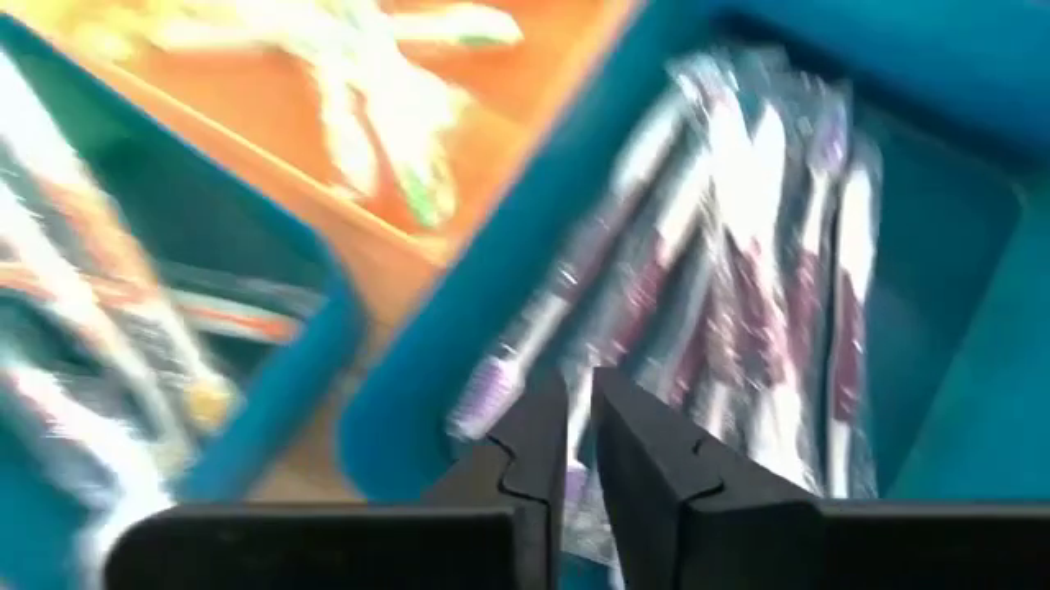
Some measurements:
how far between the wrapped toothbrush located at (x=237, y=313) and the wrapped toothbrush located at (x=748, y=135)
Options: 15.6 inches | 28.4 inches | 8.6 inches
8.6 inches
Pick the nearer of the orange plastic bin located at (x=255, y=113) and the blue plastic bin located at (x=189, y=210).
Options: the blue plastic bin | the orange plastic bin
the blue plastic bin
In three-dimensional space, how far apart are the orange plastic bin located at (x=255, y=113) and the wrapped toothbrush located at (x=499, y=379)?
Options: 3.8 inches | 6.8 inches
6.8 inches
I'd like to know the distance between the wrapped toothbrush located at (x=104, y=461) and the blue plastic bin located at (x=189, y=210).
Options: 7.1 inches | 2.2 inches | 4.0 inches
4.0 inches
